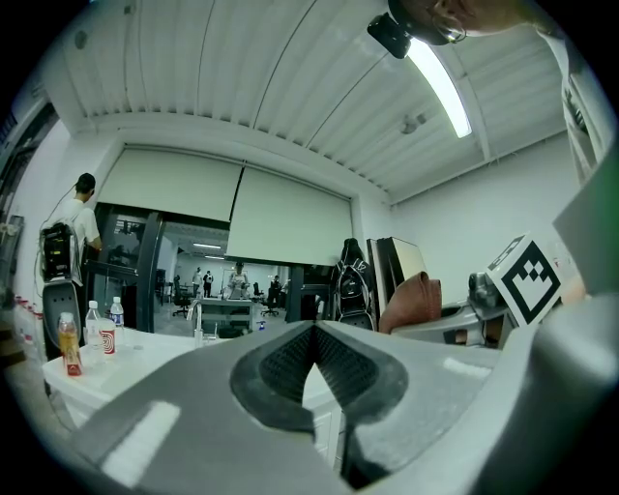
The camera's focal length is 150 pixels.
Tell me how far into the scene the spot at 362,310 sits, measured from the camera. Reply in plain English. 1.28 metres from the camera.
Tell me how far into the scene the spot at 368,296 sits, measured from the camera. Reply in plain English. 1.32 metres from the camera.
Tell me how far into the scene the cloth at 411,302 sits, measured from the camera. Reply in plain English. 0.16 metres from the camera.
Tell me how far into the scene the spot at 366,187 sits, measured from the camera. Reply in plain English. 2.34 metres from the camera.
